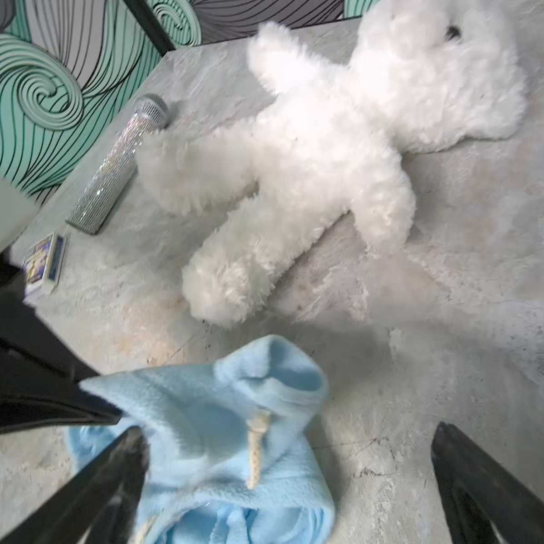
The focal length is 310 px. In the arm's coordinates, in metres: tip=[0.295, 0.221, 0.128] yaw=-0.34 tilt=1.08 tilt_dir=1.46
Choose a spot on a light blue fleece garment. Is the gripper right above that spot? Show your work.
Light blue fleece garment: at (192, 405)
Spot straight below the gripper: (362, 458)
Gap right in the image ≈ -0.067 m
Gap up in the image ≈ 0.021 m
Image right, in the arm's axes = (cos(yaw), sin(yaw)) = (cos(-0.34), sin(-0.34)) = (0.943, -0.333)
Image up, in the arm's axes = (-sin(yaw), cos(yaw)) = (0.333, 0.943)
Move = gap right × image right + gap up × image up = -0.067 × (0.943, -0.333) + 0.021 × (0.333, 0.943) = (-0.056, 0.042) m
Target = tip + move = (0.295, 0.221) + (-0.056, 0.042) = (0.239, 0.263) m
Length of the move = √((-0.056)² + 0.042²) = 0.070 m
Lined up (within 0.02 m)? 0.070 ≥ 0.02, so no
